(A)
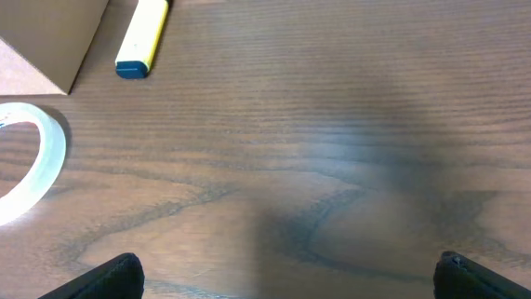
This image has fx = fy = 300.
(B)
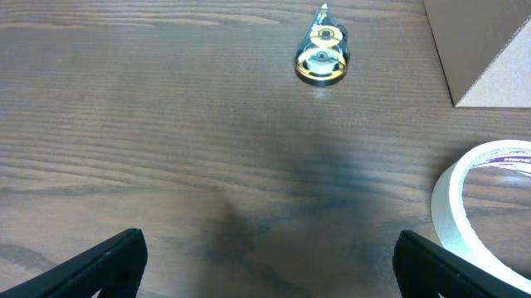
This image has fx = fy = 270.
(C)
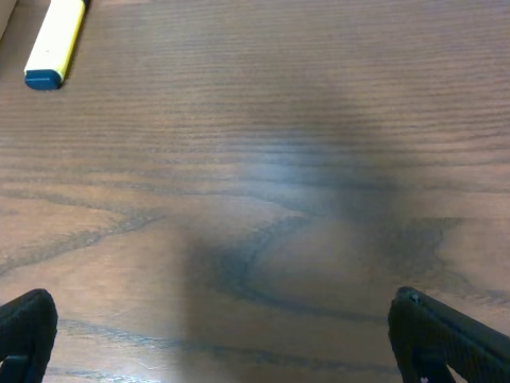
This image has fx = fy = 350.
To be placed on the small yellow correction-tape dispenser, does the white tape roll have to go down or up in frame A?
up
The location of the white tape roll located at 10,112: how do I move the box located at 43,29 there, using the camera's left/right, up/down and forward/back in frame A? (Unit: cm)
left by 3.1 centimetres, then down by 6.0 centimetres, then forward by 0.8 centimetres
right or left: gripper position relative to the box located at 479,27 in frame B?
left
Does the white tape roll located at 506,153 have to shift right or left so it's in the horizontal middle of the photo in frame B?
left
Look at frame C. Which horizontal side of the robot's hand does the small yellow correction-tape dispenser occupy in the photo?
left
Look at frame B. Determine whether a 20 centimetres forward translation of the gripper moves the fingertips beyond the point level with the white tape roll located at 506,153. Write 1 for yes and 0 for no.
1
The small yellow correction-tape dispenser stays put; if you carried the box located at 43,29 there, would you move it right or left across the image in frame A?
right
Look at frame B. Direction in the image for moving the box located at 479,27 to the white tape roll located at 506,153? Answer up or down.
down
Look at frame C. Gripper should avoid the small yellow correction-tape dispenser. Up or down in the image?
down
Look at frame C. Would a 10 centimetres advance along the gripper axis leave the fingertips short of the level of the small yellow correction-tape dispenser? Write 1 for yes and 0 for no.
1
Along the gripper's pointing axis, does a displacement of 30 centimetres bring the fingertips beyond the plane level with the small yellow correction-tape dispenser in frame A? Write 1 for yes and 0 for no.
1
